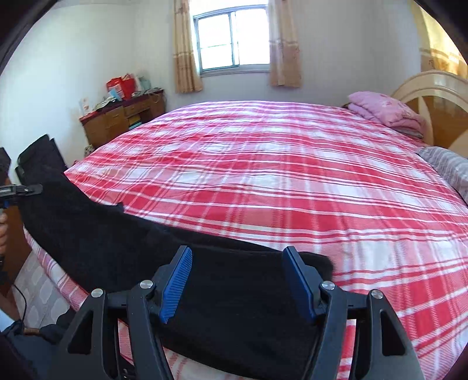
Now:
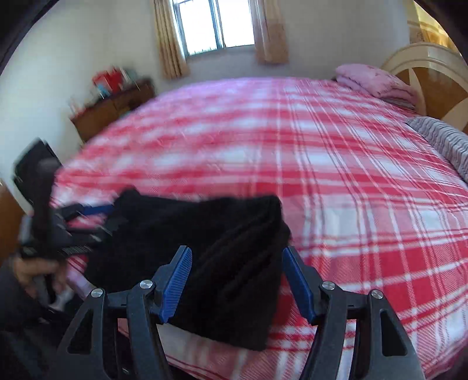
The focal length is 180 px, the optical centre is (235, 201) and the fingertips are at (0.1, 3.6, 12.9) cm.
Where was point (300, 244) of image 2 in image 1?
[340, 277]
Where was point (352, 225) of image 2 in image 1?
[384, 259]
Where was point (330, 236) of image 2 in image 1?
[367, 270]
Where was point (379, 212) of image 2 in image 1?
[405, 244]
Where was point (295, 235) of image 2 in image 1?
[337, 270]
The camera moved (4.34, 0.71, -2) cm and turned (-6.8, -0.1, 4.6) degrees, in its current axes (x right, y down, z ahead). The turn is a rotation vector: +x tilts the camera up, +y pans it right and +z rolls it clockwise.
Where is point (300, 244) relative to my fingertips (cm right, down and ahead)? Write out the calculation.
In image 1: (340, 277)
Lens distortion: too large to triangulate
Depth by eye ≈ 18.5 cm
Right of the camera ≈ 7.1 cm
Down from the camera ≈ 4.7 cm
From the fingertips = (right, down, depth) − fingertips = (7.1, 4.7, 18.5) − (0.1, 3.6, 12.9) = (7.0, 1.1, 5.6) cm
Between the fingers? no
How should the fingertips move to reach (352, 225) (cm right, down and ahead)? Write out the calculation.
In image 1: (384, 259)
Lens distortion: too large to triangulate
Depth by eye ≈ 17.8 cm
Right of the camera ≈ 13.6 cm
Down from the camera ≈ 2.9 cm
From the fingertips = (right, down, depth) − fingertips = (13.6, 2.9, 17.8) − (0.1, 3.6, 12.9) = (13.5, -0.7, 4.9) cm
Between the fingers? no
